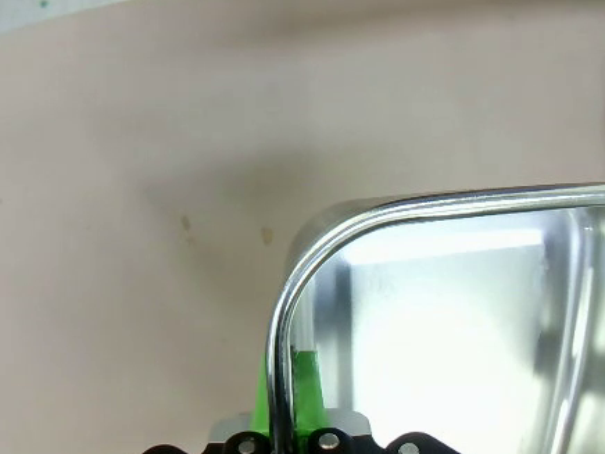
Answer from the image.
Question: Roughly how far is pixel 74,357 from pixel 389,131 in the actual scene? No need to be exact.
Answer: approx 29 cm

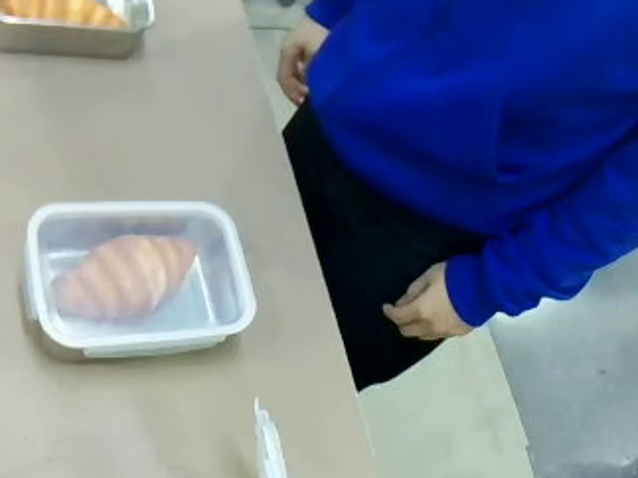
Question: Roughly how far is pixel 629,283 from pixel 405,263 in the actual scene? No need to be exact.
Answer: approx 210 cm

